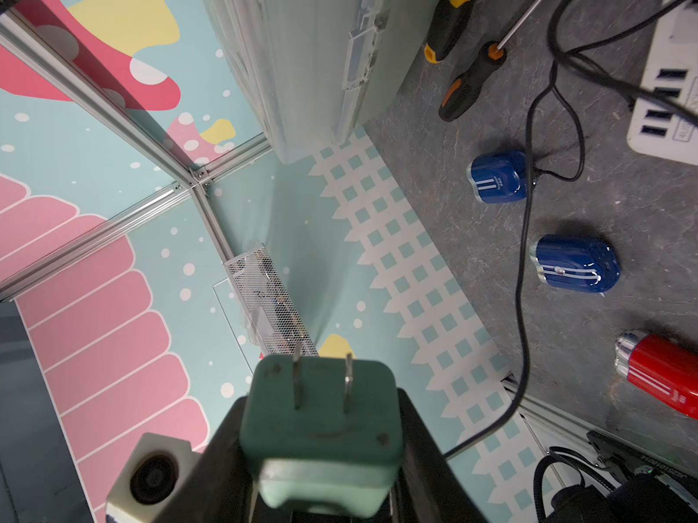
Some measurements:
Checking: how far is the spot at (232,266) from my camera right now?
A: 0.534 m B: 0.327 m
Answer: A
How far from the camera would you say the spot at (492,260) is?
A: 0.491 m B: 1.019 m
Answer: A
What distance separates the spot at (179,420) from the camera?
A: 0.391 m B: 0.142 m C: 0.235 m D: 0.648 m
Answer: D
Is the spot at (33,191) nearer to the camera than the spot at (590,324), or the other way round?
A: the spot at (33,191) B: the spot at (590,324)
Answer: B
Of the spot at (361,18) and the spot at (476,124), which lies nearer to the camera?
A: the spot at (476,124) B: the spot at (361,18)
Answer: B
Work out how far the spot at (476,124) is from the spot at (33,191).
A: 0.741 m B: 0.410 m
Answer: A
